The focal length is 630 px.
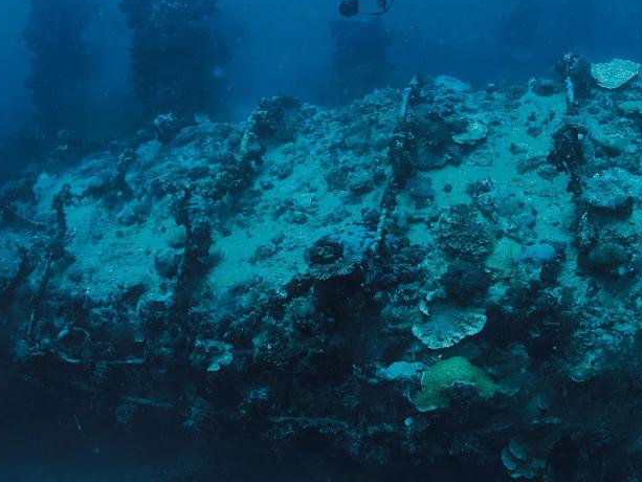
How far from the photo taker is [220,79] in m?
16.8

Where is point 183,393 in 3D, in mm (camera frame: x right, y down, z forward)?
(-1365, 1518, 6967)

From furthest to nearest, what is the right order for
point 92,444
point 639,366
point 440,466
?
point 92,444 > point 440,466 > point 639,366

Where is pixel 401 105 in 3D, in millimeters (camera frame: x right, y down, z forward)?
(1121, -1876, 8442)

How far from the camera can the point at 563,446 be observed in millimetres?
5336

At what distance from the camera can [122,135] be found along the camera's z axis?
1641cm

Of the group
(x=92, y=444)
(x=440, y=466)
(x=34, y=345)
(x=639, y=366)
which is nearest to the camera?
(x=639, y=366)

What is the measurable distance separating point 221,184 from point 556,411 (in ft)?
15.2

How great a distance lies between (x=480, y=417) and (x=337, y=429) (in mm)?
1267

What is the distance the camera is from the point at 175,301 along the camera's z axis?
22.4 ft

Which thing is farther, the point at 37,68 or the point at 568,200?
the point at 37,68

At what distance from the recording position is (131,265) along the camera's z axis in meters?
7.76

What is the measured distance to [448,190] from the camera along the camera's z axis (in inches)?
266

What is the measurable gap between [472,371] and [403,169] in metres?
2.43

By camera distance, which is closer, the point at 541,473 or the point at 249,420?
the point at 541,473

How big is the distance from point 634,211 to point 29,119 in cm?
2200

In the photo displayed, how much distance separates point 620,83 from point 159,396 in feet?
22.1

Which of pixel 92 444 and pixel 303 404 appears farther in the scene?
pixel 92 444

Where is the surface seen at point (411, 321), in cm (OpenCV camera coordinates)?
(82, 68, 566)

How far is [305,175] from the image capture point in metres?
8.06

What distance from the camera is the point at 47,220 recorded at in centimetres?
963

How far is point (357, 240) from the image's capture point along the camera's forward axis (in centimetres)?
584

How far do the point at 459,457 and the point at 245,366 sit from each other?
2.02 meters
